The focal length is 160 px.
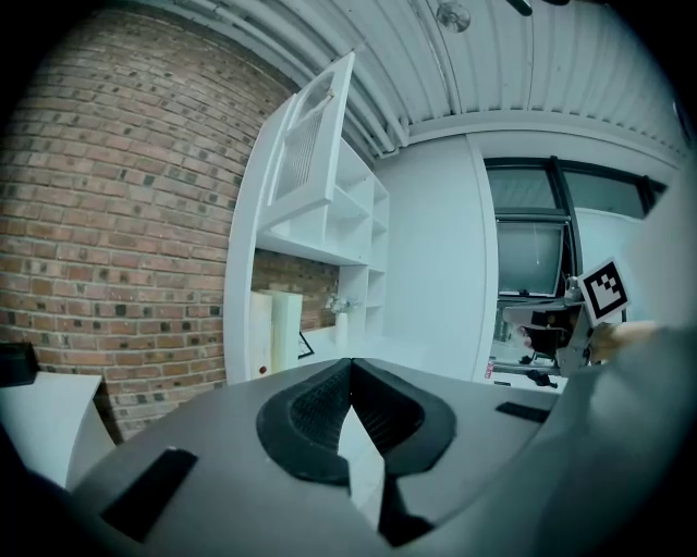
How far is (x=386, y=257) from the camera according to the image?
1.223 metres

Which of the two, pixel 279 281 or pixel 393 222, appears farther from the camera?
pixel 393 222

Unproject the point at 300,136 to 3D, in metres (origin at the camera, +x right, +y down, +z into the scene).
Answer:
(-0.148, -0.419, 0.387)

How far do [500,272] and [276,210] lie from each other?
6.062 ft

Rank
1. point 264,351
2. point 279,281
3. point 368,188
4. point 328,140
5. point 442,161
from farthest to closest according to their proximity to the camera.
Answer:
point 442,161 > point 368,188 > point 279,281 > point 264,351 > point 328,140

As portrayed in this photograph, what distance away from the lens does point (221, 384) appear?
1.806 feet

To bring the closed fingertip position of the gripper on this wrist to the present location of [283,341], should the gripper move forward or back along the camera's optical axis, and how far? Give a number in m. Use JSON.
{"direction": "forward", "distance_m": 0.393}

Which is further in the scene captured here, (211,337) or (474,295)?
(474,295)

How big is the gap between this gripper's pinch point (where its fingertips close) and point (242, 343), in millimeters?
469

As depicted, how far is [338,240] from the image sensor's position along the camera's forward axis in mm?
1105

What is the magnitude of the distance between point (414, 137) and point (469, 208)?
94.5 cm

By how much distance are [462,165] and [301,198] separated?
1.688 meters

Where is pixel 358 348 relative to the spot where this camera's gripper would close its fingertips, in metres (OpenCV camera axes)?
(0.042, 0.361, 0.806)

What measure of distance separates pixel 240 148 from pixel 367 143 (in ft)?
4.806

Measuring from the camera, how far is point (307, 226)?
1.880 ft

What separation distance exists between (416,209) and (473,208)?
49.3 cm

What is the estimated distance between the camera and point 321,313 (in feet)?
3.597

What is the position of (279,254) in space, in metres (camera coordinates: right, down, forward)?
(-0.370, -0.126, 0.816)

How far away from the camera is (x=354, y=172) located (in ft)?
3.228

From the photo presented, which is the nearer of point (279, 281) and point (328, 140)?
point (328, 140)

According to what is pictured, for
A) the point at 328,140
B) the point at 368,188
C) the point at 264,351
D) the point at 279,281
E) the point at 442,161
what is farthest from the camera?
the point at 442,161

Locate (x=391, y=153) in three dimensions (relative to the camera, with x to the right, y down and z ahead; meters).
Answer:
(0.422, -1.273, 1.425)

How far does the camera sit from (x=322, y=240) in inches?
25.15

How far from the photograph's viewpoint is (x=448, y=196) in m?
1.239

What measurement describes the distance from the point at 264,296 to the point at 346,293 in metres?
0.655

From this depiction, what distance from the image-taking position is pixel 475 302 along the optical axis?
3.567 feet

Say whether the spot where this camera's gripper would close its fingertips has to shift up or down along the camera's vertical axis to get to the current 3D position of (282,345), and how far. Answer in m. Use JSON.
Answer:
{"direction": "down", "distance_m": 0.171}
